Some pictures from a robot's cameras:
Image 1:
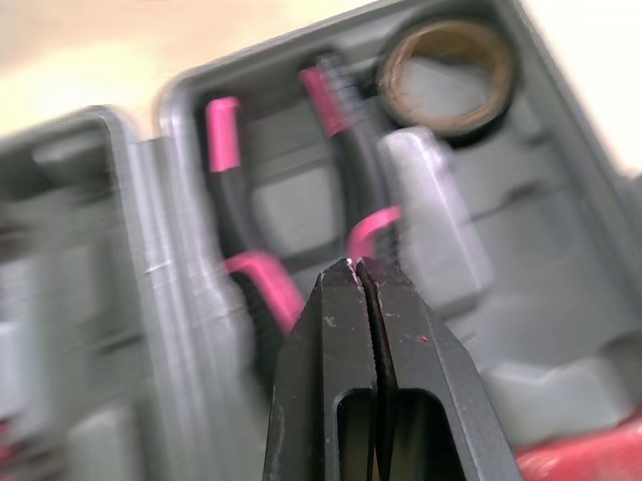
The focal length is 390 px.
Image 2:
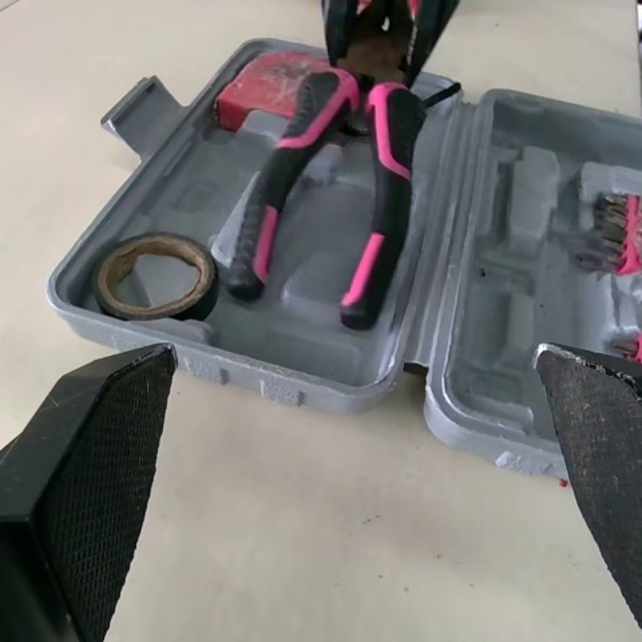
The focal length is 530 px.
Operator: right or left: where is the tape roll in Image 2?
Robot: left
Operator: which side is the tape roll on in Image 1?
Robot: right
